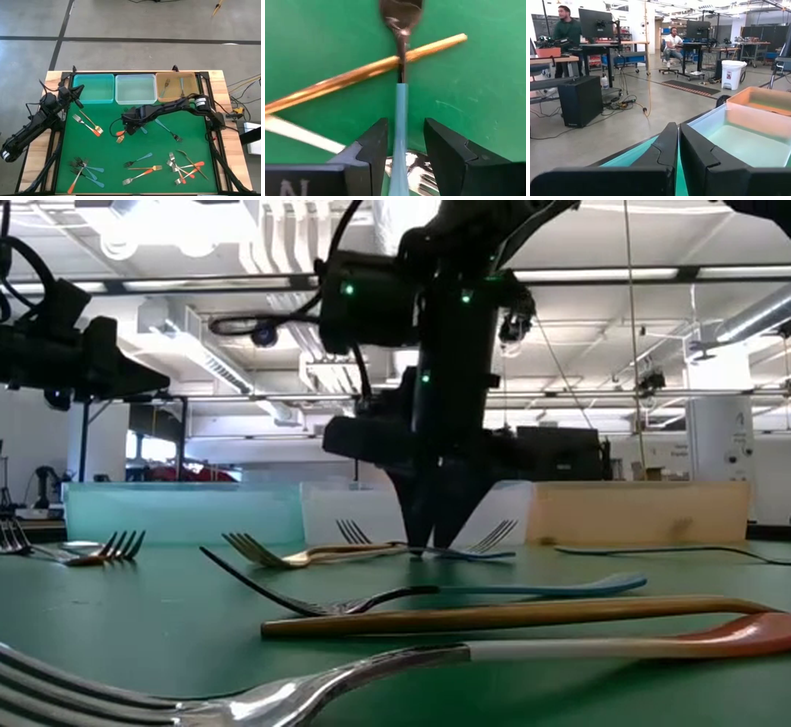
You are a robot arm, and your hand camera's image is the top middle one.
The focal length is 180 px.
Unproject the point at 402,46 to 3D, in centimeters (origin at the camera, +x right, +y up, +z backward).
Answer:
(0.4, 3.0, -10.3)

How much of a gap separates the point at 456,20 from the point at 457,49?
16mm

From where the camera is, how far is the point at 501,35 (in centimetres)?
10.7

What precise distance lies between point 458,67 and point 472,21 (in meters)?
0.028

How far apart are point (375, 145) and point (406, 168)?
52 millimetres

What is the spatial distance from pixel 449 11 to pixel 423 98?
0.176ft

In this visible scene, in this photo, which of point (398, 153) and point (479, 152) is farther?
point (398, 153)

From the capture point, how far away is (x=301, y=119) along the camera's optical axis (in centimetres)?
10.9

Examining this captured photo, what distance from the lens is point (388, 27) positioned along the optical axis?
0.339 ft

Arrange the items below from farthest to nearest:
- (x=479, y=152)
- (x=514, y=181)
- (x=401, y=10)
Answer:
(x=401, y=10) → (x=479, y=152) → (x=514, y=181)

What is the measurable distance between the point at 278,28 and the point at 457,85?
0.368 feet

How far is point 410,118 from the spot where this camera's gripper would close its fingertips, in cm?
0.6

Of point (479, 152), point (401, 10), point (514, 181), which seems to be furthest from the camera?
point (401, 10)

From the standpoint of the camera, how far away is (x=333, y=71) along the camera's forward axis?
0.106 meters

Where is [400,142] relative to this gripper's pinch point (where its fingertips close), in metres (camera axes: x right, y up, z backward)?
(-0.006, -0.009, 0.001)

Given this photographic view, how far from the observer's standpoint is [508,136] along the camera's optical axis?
0.115 m

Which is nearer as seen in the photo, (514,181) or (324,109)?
(514,181)

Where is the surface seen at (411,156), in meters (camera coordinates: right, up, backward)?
(0.011, -0.037, -0.113)

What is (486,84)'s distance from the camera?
110 mm

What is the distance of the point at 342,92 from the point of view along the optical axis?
108 mm

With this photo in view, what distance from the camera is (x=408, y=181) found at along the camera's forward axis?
0.376 ft

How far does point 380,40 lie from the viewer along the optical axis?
0.343ft

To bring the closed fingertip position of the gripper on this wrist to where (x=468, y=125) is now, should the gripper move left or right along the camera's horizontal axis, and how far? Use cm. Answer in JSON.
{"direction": "right", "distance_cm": 3.8}

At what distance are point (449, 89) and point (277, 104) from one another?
4.14 inches

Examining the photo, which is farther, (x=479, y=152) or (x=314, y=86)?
(x=314, y=86)

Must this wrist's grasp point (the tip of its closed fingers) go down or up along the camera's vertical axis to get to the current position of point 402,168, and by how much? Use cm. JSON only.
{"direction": "down", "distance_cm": 2.6}

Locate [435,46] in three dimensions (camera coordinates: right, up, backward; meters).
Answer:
(0.024, 0.030, -0.105)
